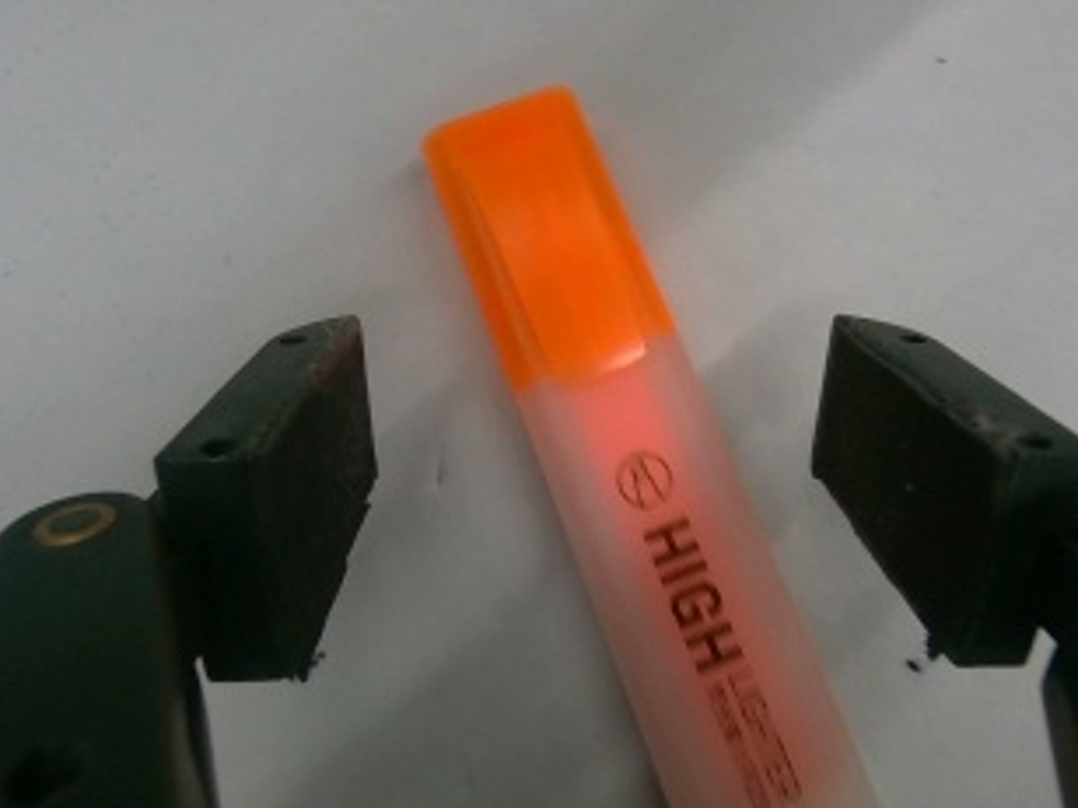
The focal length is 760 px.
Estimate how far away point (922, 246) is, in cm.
11.5
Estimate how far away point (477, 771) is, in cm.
10.4
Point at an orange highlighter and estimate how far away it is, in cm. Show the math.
Pixel: (750, 743)
Edges: (564, 520), (725, 454)
Size in the image = √((725 - 564)² + (520 - 454)²) = 174 px
Real size ≈ 2.3 cm
Distance = focal length · real size / size in the image = 760 · 2.3 / 174 = 10.0 cm
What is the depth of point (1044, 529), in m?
0.071
